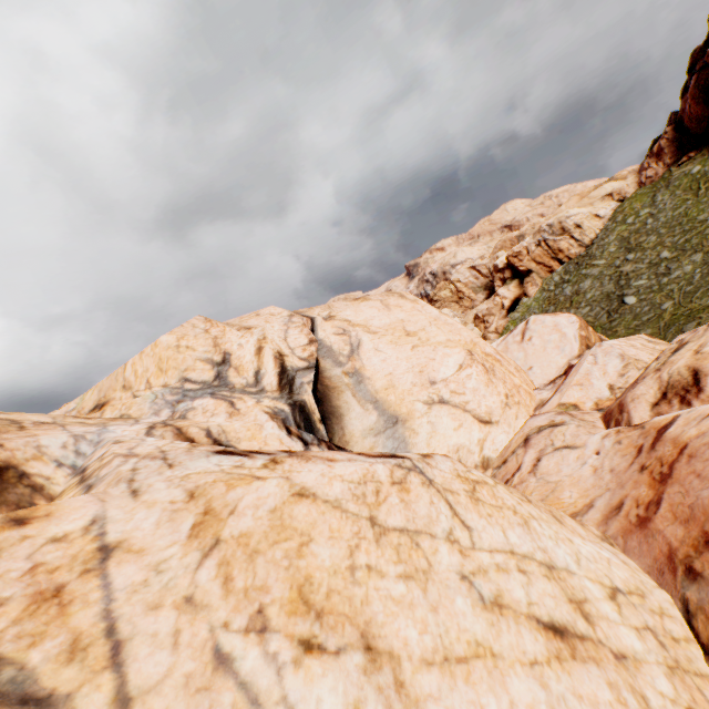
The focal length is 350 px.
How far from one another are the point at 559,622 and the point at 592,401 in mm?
8456

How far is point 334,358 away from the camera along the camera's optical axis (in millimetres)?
12523

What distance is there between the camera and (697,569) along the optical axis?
4883 mm

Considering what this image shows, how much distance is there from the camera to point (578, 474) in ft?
26.2

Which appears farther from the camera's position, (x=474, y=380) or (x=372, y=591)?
(x=474, y=380)

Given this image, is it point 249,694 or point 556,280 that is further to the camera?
point 556,280

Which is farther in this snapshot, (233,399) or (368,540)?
(233,399)

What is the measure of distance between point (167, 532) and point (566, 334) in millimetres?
15700

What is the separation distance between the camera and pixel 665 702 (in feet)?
12.5

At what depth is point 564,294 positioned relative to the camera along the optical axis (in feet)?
136

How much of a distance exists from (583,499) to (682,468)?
2.09 m

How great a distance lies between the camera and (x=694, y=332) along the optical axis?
9.03 metres

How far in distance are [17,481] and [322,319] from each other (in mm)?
10188

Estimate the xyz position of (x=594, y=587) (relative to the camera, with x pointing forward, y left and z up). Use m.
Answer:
(4.87, -3.29, -3.20)

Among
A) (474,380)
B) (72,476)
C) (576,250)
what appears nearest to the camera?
(72,476)

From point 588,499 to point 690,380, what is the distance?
329cm

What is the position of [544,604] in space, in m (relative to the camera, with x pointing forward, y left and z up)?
(4.39, -2.36, -3.10)

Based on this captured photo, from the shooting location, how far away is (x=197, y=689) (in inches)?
102

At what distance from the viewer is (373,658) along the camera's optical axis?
10.6 feet

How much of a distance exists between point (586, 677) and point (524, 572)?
1.11 m

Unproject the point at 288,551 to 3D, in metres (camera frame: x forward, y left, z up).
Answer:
(3.88, 0.72, -2.15)

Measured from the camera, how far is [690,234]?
1213 inches

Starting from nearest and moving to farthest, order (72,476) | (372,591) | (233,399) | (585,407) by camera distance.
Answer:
(372,591) < (72,476) < (233,399) < (585,407)
